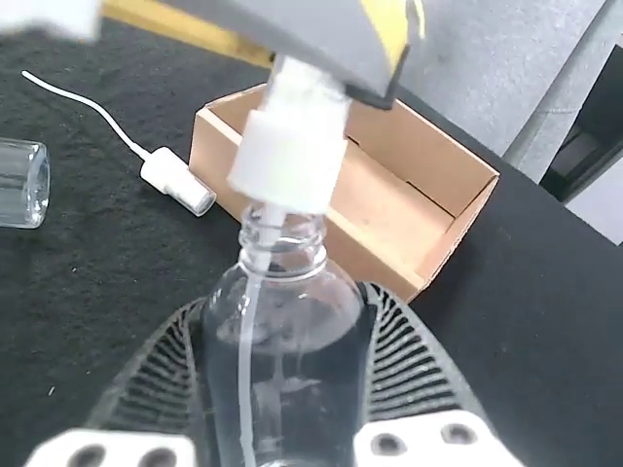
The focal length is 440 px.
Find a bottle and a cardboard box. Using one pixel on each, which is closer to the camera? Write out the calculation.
Bottle: pixel (306, 340), depth ≈ 10.4 cm
Cardboard box: pixel (412, 190), depth ≈ 33.9 cm
Comparison: 10.4 < 33.9
Answer: bottle
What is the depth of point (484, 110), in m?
0.576
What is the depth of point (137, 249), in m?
0.229
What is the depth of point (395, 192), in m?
0.331
